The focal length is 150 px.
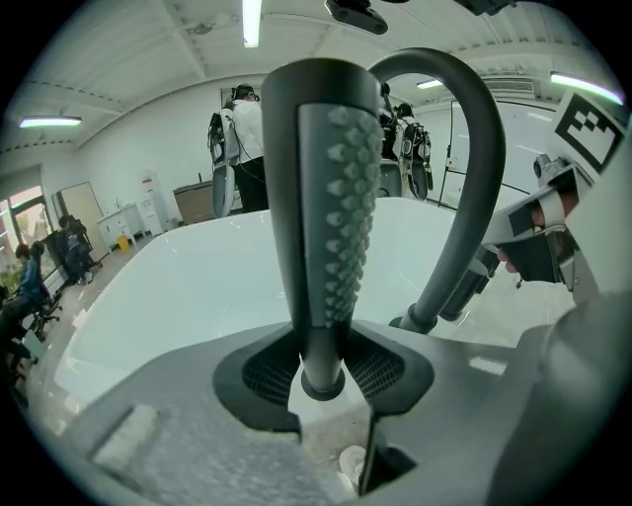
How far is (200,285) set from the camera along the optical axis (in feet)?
2.022

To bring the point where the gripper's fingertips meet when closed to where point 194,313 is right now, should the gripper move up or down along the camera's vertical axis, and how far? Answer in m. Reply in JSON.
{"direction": "down", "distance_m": 0.225}

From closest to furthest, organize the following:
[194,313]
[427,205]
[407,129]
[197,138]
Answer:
[194,313], [427,205], [407,129], [197,138]

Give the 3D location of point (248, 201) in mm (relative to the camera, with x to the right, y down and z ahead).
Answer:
(-584, -422, 1144)

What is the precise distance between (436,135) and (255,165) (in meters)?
4.424

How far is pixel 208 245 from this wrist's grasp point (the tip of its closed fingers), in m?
0.705

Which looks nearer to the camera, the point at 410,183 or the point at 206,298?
the point at 206,298

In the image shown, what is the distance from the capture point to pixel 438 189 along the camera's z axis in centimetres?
309.5

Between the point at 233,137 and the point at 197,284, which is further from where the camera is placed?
the point at 233,137

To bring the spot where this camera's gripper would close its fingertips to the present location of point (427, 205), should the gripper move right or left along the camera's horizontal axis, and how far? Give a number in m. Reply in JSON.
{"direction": "right", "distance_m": 0.626}

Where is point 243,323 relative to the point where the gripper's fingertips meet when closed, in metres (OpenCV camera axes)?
(-0.367, 0.290, 0.522)

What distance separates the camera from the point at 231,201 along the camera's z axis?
100.7cm

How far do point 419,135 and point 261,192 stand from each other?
5.498ft

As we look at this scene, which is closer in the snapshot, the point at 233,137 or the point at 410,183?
the point at 233,137

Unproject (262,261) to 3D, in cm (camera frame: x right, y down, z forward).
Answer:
(-27.7, 4.7, 70.8)

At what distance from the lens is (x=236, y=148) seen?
86.4 centimetres

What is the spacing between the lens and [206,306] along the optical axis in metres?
0.609

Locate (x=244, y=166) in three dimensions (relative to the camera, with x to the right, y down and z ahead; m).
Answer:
(-0.547, -0.629, 0.952)

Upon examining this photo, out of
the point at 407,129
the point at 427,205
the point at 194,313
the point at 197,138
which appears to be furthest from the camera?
the point at 197,138

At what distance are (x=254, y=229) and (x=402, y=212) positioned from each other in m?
0.791

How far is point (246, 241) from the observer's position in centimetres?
64.9

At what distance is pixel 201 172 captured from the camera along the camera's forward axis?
213.4cm

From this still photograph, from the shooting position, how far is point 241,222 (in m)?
0.610

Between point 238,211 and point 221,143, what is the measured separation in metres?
1.801

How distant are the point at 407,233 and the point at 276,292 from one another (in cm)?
76.7

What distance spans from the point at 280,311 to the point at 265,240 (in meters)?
0.361

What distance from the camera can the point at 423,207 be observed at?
73.7 cm
